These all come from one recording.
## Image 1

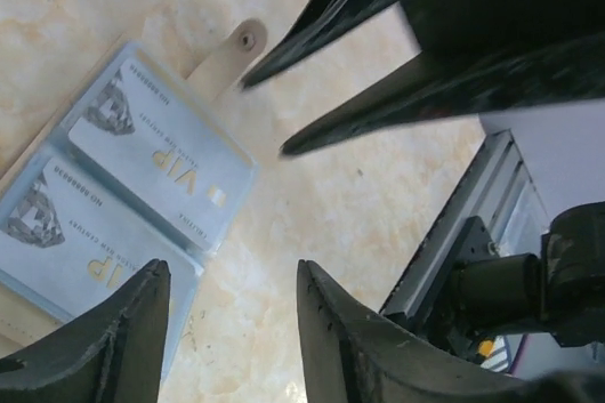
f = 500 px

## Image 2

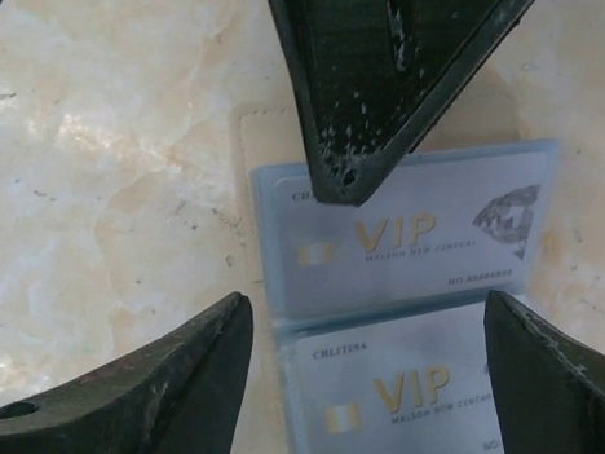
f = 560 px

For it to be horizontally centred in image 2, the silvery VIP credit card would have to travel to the left.
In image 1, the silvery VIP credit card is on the left.
